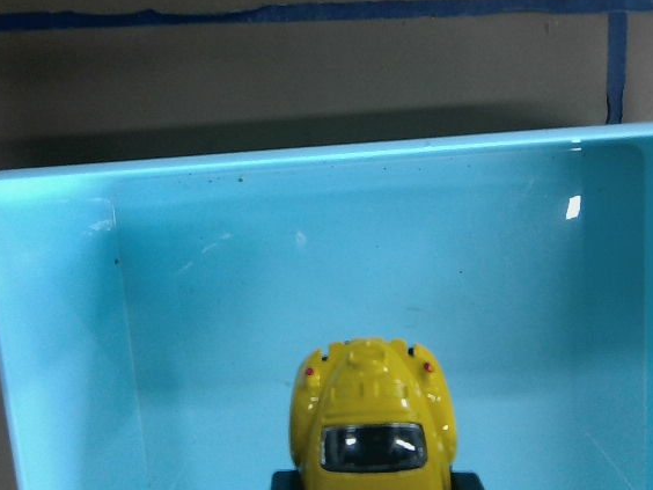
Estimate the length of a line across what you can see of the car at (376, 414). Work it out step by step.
True size: about 4.5 cm
Opposite edges: (291, 414), (453, 414)
Apparent size = 453 - 291 = 162 px
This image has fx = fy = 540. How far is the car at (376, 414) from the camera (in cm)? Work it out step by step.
Distance from the camera = focal length * true size / apparent size = 540 * 4.5 / 162 = 15.0 cm
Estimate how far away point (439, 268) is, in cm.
30.7
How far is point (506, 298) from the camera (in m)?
0.308
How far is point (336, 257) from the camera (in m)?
0.309
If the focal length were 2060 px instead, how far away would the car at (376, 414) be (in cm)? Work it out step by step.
Distance from the camera = focal length * true size / apparent size = 2060 * 4.5 / 162 = 57.2 cm
